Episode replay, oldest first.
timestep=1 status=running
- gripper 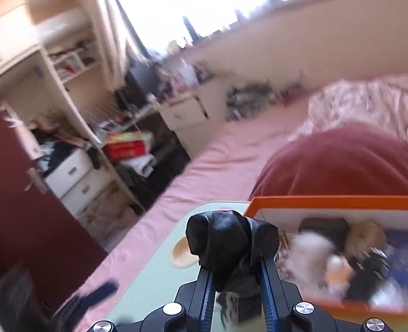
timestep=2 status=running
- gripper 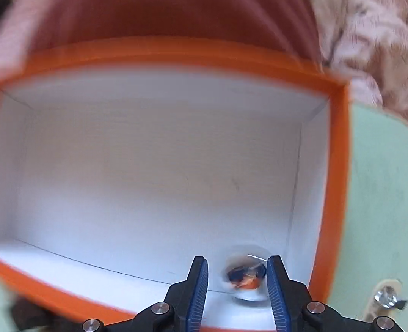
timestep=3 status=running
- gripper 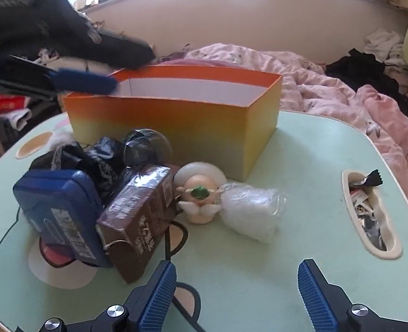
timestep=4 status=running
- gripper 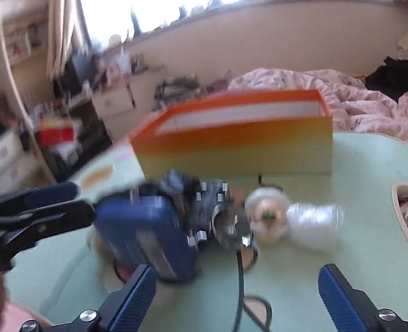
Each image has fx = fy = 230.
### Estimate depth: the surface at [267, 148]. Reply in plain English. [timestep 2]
The surface at [267, 148] has a depth from the camera of 144 mm.

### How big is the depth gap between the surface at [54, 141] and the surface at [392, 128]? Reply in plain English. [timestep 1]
Compared with the surface at [392, 128], the surface at [54, 141] is farther from the lens by 1201 mm.

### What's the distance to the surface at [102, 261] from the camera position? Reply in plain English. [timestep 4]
As far as I can tell, the surface at [102, 261] is 204 mm from the camera.

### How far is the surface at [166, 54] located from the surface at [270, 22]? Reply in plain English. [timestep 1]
Straight-line distance, the surface at [166, 54] to the surface at [270, 22]: 971 mm.

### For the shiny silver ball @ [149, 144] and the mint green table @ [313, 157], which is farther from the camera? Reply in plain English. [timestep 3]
Seen from the camera, of the shiny silver ball @ [149, 144] and the mint green table @ [313, 157] the further one is the mint green table.

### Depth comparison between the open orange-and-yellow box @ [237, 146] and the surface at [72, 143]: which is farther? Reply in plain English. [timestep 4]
Of the open orange-and-yellow box @ [237, 146] and the surface at [72, 143], the one sitting further away is the surface at [72, 143].

